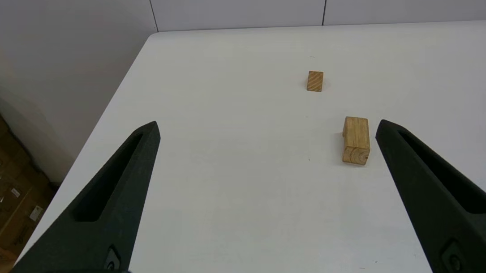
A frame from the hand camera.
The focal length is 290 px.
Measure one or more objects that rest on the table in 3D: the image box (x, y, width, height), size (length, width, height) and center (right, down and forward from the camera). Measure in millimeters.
1. wooden block: [342, 117, 28, 48], [58, 31, 32], [148, 6, 381] mm

